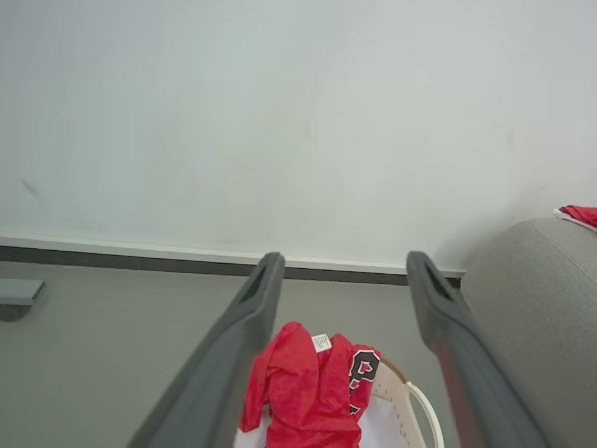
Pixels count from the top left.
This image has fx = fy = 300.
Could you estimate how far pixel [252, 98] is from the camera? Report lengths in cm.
approx. 53.0 centimetres

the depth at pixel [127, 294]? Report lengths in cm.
approx. 66.2 centimetres

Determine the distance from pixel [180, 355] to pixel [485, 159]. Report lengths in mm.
approx. 730 millimetres

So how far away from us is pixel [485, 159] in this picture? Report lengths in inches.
approx. 24.2 inches

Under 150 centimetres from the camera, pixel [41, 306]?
yes

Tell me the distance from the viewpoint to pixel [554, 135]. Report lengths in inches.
approx. 23.2 inches

